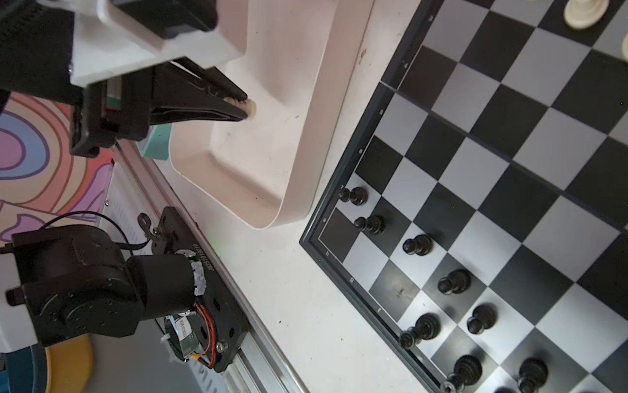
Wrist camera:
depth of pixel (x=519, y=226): 6.1 in
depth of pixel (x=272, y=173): 12.3 in
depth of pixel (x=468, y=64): 7.1 in
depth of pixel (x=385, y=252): 8.1 in
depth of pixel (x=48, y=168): 21.5 in
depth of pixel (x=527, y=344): 5.8 in
